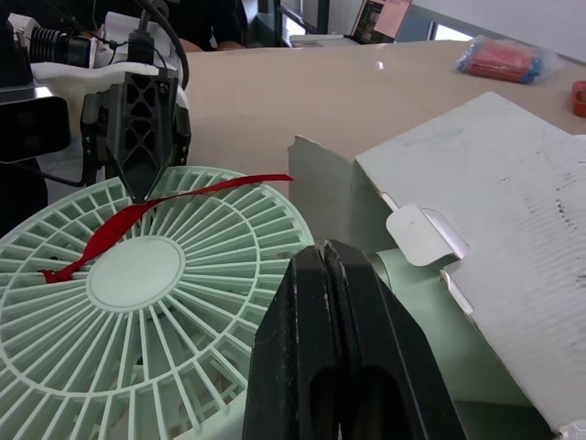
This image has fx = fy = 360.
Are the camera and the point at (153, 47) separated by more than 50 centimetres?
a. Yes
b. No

b.

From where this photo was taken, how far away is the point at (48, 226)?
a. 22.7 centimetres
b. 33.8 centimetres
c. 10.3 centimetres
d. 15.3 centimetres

d.

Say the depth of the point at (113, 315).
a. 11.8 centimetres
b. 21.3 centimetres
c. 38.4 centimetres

a.

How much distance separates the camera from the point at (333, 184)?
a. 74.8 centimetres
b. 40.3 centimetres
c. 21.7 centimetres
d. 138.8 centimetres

c.

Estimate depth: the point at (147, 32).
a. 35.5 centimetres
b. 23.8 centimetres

b.

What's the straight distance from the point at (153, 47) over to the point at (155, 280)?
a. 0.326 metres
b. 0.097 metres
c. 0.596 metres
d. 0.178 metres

d.

